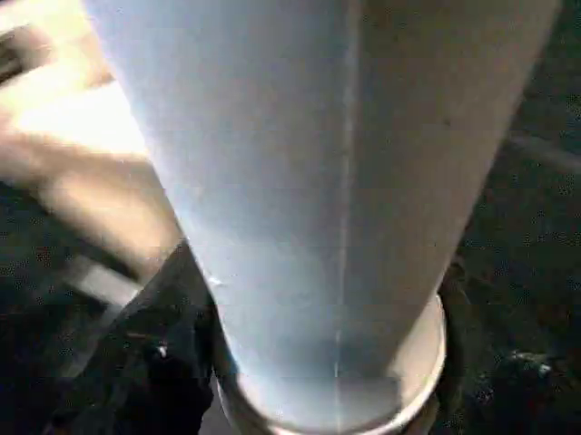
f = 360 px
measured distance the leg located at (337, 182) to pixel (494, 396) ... 2.0 in
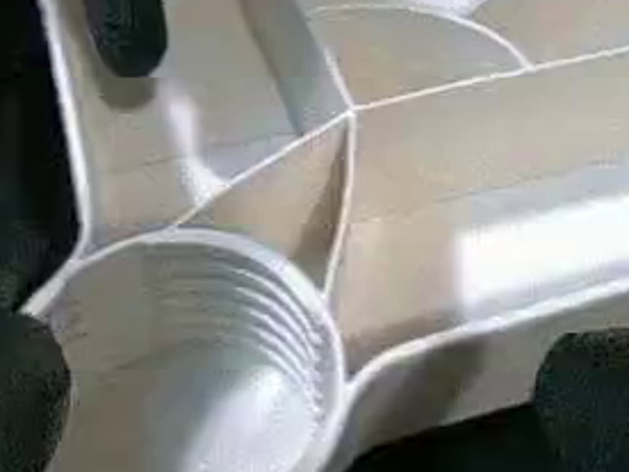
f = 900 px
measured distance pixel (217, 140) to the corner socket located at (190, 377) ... 2.9 in
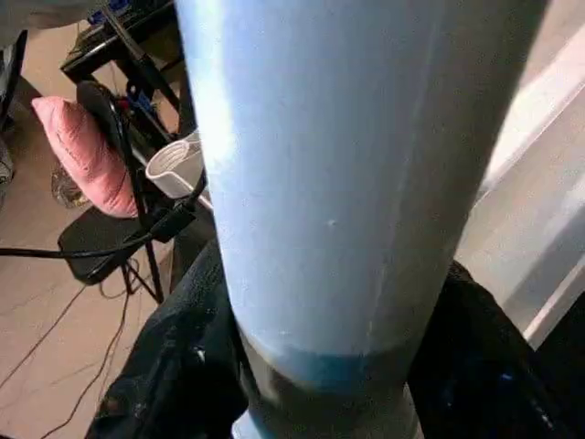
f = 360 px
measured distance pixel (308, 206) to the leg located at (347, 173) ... 0.3 in
